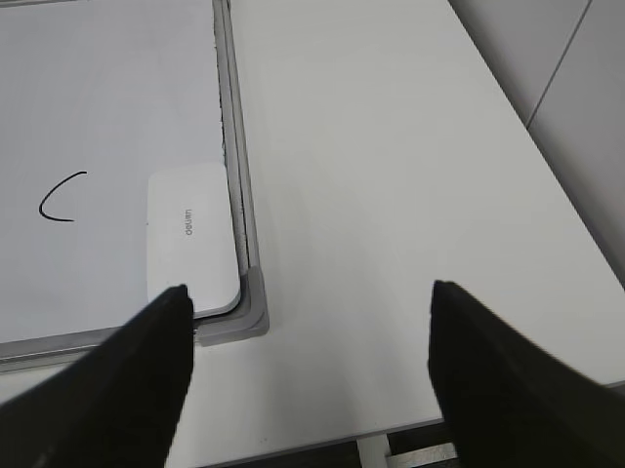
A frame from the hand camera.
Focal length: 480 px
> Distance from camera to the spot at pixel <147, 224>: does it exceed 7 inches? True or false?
true
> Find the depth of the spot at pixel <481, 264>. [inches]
14.3 inches
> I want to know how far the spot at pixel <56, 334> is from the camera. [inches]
12.9 inches
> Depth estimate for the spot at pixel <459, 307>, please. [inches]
4.0 inches
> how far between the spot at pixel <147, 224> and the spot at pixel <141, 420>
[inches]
11.3 inches
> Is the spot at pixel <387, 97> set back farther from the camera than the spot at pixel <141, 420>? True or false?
true
